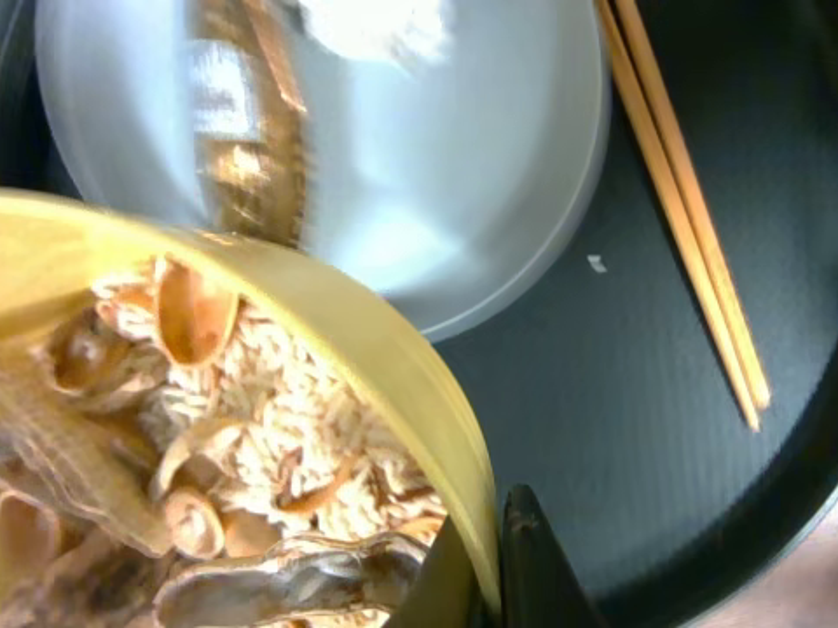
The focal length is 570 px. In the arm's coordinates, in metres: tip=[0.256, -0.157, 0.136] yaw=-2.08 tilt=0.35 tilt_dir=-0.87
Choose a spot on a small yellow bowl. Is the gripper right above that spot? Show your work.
Small yellow bowl: pixel (30, 243)
Spot straight below the gripper: (454, 352)
Gap right in the image ≈ -0.078 m
Gap up in the image ≈ 0.045 m
Image right, in the arm's axes = (cos(yaw), sin(yaw)) = (cos(-2.08), sin(-2.08)) = (-0.487, -0.873)
Image up, in the arm's axes = (-sin(yaw), cos(yaw)) = (0.873, -0.487)
Move = gap right × image right + gap up × image up = -0.078 × (-0.487, -0.873) + 0.045 × (0.873, -0.487) = (0.077, 0.046) m
New position = tip + move = (0.256, -0.157) + (0.077, 0.046) = (0.333, -0.111) m
Distance to move = √(0.077² + 0.046²) = 0.090 m
Lined up (within 0.02 m)? 0.090 ≥ 0.02, so no
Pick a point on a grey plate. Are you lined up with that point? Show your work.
Grey plate: pixel (460, 145)
Spot straight below the gripper: (454, 352)
Gap right in the image ≈ 0.002 m
Gap up in the image ≈ 0.084 m
Image right, in the arm's axes = (cos(yaw), sin(yaw)) = (cos(-2.08), sin(-2.08)) = (-0.487, -0.873)
Image up, in the arm's axes = (-sin(yaw), cos(yaw)) = (0.873, -0.487)
Move = gap right × image right + gap up × image up = 0.002 × (-0.487, -0.873) + 0.084 × (0.873, -0.487) = (0.072, -0.043) m
New position = tip + move = (0.256, -0.157) + (0.072, -0.043) = (0.328, -0.200) m
Distance to move = √(0.072² + (-0.043)²) = 0.084 m
Lined up (within 0.02 m)? 0.084 ≥ 0.02, so no
